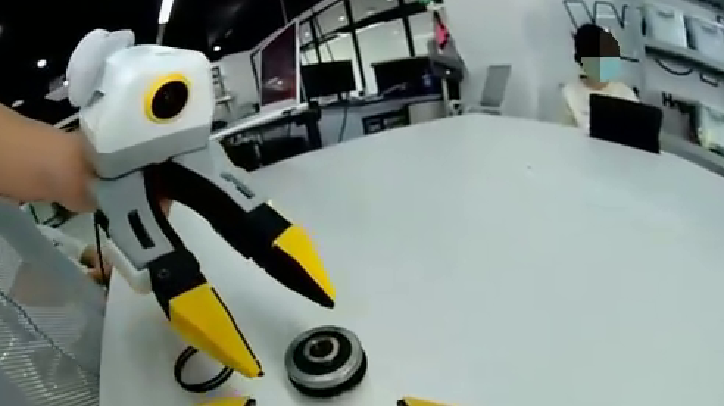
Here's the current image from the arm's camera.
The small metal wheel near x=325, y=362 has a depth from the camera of 15.0 centimetres.
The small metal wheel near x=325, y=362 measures 4.1 centimetres across.
